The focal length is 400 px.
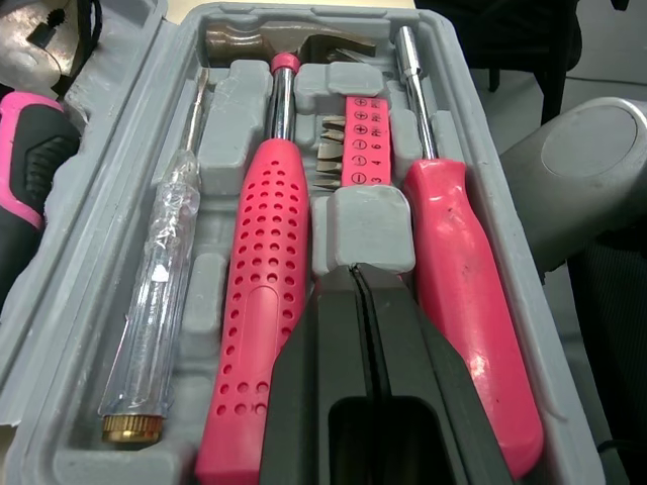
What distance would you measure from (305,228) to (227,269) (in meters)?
0.025

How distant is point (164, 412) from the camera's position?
9.0 cm

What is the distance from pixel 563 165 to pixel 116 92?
27.7 cm

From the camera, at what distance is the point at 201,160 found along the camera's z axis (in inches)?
4.94

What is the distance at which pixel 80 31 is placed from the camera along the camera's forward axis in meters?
0.151

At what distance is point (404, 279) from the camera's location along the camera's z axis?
10.6 centimetres

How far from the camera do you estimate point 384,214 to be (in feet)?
0.370

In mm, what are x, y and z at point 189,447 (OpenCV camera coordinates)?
(-29, 44, 85)

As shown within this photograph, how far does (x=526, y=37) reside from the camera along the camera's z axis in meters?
0.747

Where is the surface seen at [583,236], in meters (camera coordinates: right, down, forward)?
(0.188, -0.002, 0.289)

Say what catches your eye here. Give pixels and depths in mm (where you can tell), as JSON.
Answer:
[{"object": "clear tester", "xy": [163, 284]}, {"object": "pink screwdriver", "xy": [465, 284], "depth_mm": 98}, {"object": "pink hammer", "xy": [264, 254], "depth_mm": 101}]

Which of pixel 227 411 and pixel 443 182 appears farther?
pixel 443 182

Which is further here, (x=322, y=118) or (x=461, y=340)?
(x=322, y=118)

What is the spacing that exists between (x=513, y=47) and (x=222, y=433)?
2.861ft

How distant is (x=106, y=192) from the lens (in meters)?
0.113

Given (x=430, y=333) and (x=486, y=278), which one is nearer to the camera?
(x=430, y=333)

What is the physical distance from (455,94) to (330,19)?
6.6 cm

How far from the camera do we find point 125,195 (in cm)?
11.3
